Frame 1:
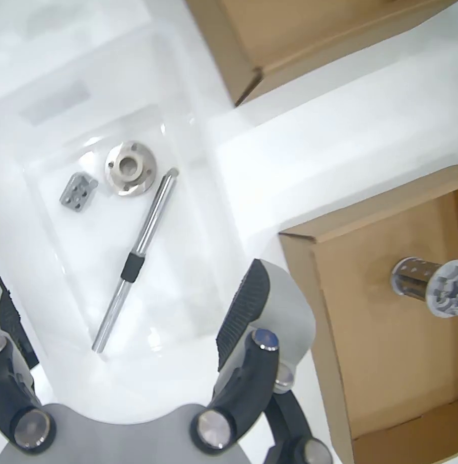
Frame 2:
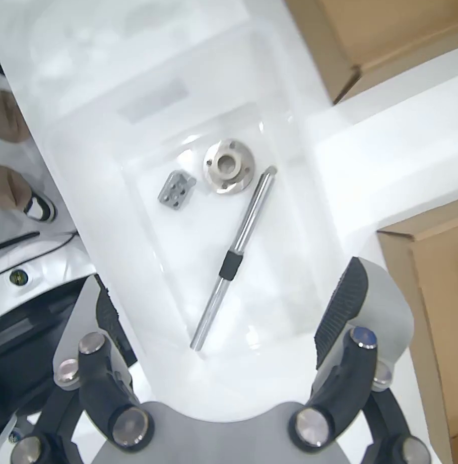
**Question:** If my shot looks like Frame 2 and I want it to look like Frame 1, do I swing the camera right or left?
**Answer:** Right

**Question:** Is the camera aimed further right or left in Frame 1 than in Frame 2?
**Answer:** Right

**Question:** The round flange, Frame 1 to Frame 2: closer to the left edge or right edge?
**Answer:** Right edge

